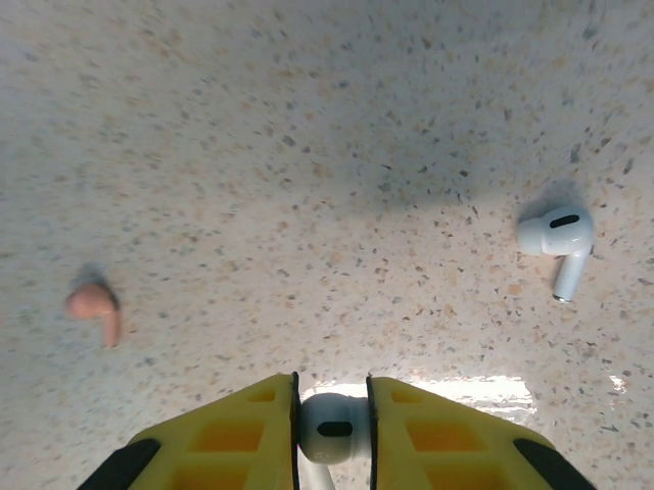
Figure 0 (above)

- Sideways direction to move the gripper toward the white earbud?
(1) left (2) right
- 2
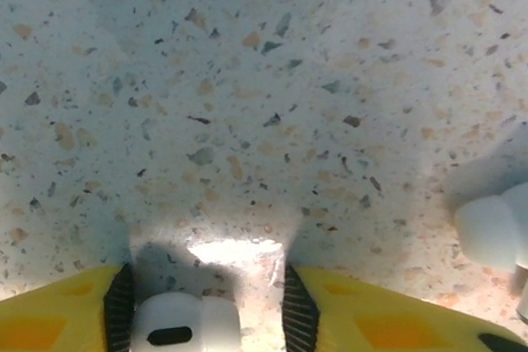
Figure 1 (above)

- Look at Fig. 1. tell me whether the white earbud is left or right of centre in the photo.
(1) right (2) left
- 2
